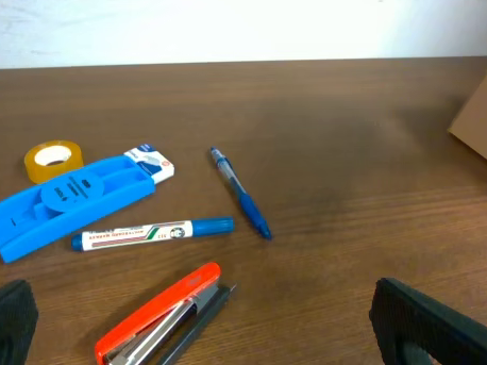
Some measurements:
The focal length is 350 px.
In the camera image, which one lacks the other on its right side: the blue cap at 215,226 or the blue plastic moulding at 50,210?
The blue cap

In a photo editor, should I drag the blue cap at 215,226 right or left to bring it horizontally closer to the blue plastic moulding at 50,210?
Left

